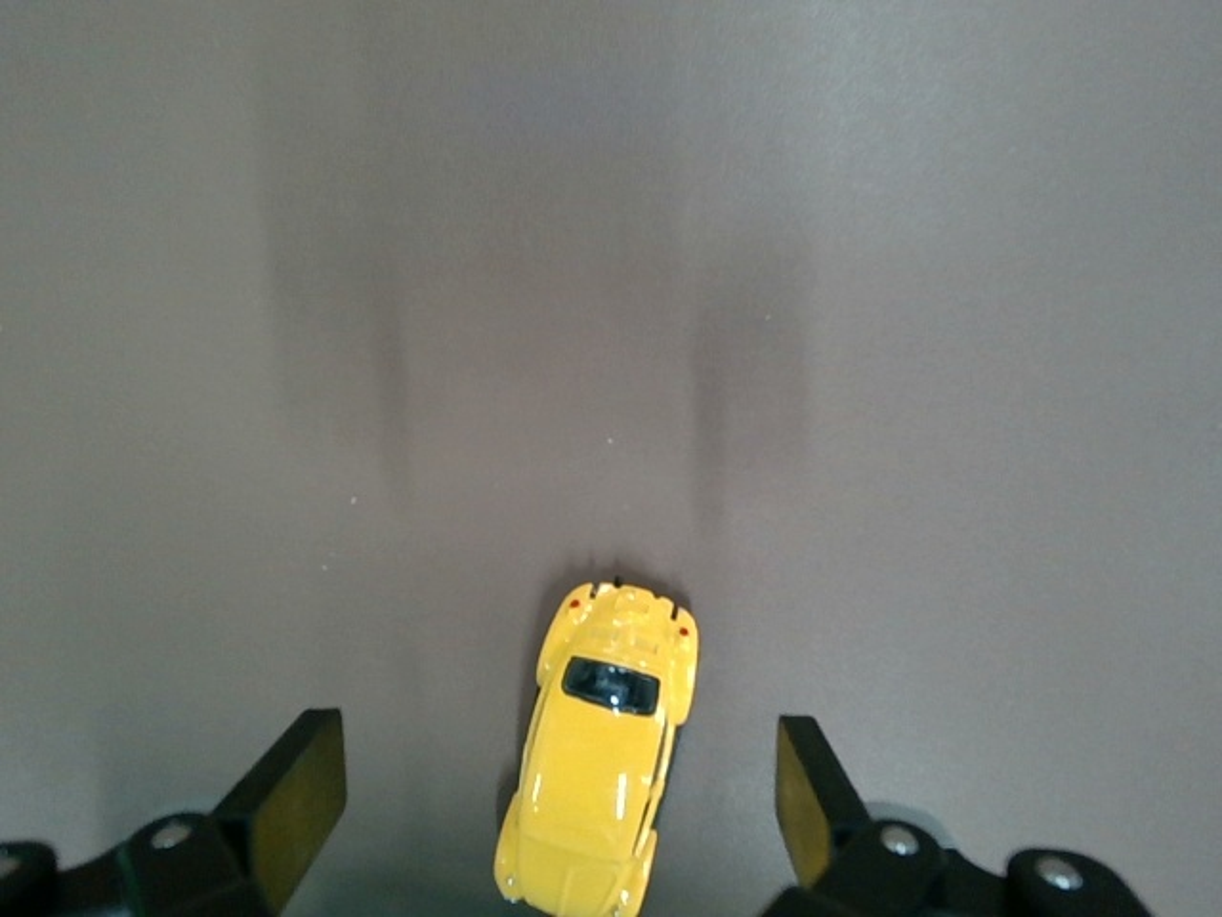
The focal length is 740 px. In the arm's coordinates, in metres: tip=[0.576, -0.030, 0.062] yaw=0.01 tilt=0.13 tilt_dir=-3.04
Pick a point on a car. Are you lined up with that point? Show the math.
Car: pixel (596, 751)
Spot straight below the gripper: (594, 658)
Gap right in the picture ≈ 0.001 m
Gap up in the picture ≈ -0.025 m
Picture right, in the arm's axes = (cos(yaw), sin(yaw)) = (cos(0.01), sin(0.01)) = (1.000, 0.010)
Picture up, in the arm's axes = (-sin(yaw), cos(yaw)) = (-0.010, 1.000)
Move = gap right × picture right + gap up × picture up = 0.001 × (1.000, 0.010) + (-0.025) × (-0.010, 1.000) = (0.001, -0.025) m
Goal = tip + move = (0.576, -0.030) + (0.001, -0.025) = (0.577, -0.055) m
Length of the move = √(0.001² + (-0.025)²) = 0.025 m
Lined up (within 0.02 m)? 0.025 ≥ 0.02, so no
